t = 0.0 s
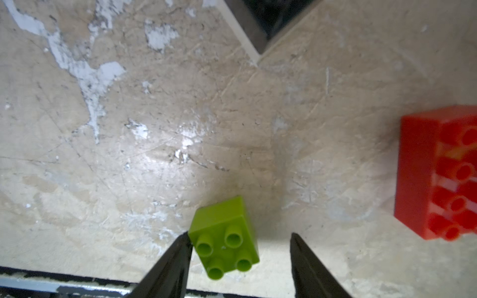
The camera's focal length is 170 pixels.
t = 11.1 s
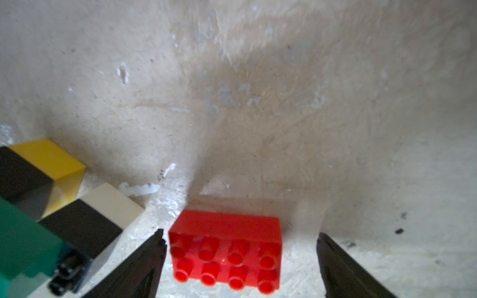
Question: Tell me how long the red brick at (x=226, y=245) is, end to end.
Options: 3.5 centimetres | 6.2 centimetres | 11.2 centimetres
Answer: 6.2 centimetres

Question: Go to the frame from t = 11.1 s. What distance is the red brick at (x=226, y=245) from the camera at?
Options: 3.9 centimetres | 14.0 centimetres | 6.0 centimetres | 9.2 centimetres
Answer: 9.2 centimetres

